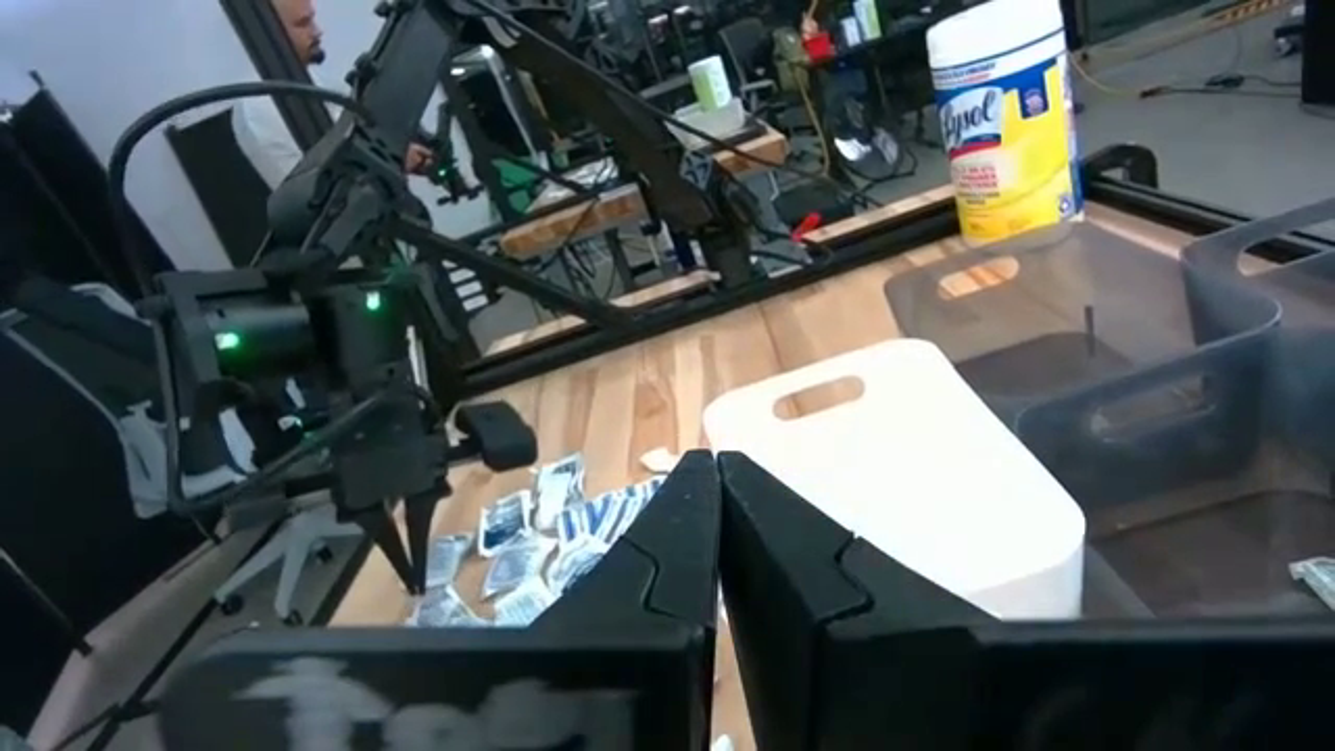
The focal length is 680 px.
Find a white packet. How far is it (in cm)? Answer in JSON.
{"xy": [516, 564], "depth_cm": 47.0}
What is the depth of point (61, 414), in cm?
250.7
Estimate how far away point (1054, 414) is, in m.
0.30
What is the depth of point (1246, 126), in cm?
300.2
